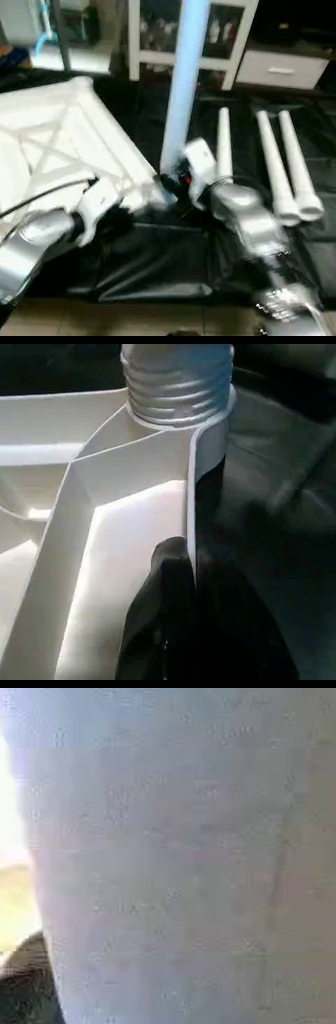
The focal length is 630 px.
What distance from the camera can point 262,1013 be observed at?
61mm

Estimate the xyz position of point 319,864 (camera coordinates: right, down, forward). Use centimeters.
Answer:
(1.2, 0.1, 5.1)

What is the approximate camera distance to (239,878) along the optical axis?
52 millimetres

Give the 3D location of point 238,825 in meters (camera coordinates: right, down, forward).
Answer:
(0.005, -0.002, 0.048)

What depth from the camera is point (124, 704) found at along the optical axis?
0.144ft

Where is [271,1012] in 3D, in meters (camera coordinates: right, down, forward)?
(0.010, 0.016, 0.061)

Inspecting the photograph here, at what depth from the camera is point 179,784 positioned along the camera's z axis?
4.7 cm

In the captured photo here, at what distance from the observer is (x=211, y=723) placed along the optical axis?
0.044 metres

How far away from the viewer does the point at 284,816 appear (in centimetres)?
4.8

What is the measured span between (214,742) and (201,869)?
11mm

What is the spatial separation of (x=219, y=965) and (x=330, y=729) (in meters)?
0.024

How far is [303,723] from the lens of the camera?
0.044 m

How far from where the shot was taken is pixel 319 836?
1.95 inches

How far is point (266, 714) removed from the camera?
1.70 inches
